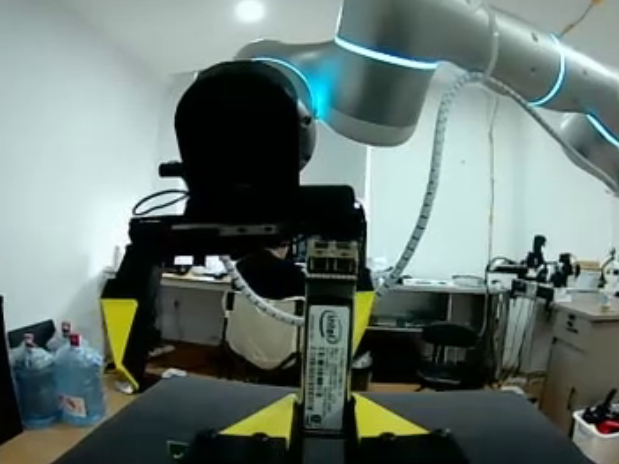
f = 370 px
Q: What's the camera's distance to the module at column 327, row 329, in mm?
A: The module at column 327, row 329 sits about 91 millimetres away.
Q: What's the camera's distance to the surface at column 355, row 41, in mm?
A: The surface at column 355, row 41 sits about 290 millimetres away.
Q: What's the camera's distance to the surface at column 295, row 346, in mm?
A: The surface at column 295, row 346 sits about 1864 millimetres away.
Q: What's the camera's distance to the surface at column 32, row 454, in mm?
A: The surface at column 32, row 454 sits about 1101 millimetres away.
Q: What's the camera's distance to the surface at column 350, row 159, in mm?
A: The surface at column 350, row 159 sits about 3016 millimetres away.
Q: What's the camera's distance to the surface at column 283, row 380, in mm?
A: The surface at column 283, row 380 sits about 1939 millimetres away.
